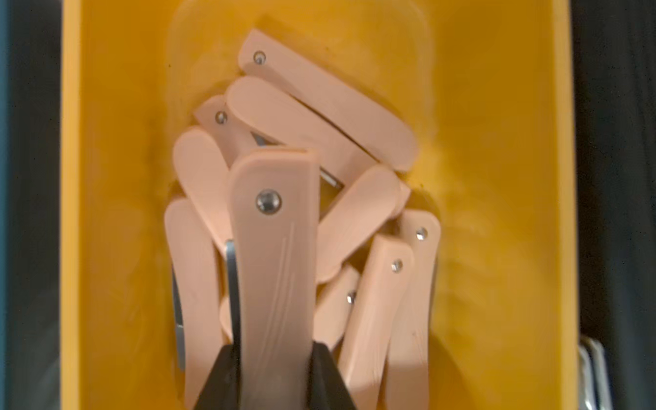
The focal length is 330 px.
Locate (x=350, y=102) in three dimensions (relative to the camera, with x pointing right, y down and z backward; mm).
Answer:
(10, -45, -154)

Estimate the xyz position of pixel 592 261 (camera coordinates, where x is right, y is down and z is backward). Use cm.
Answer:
(9.5, 1.8, -14.1)

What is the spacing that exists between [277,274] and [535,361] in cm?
10.5

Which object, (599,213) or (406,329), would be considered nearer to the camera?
(599,213)

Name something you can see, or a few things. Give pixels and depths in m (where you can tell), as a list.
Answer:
- peach-pink fruit knife (272, 263): 0.079 m
- mustard yellow storage box (125, 33)

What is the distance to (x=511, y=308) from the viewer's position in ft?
0.468

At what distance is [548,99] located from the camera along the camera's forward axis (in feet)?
0.401

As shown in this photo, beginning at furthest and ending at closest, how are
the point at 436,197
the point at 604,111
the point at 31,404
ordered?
the point at 436,197
the point at 604,111
the point at 31,404

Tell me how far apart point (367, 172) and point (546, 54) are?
0.072 metres

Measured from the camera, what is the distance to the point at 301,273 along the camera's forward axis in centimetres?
8.2

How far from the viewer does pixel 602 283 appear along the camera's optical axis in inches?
5.51

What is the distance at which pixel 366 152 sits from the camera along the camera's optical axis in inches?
6.28

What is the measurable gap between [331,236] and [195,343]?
0.078 meters

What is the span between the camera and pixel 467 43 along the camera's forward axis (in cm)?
15.3

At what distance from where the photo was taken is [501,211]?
0.144m

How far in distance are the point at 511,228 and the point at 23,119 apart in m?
0.176

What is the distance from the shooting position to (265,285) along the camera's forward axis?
81 mm

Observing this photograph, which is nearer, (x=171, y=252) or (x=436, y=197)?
(x=171, y=252)
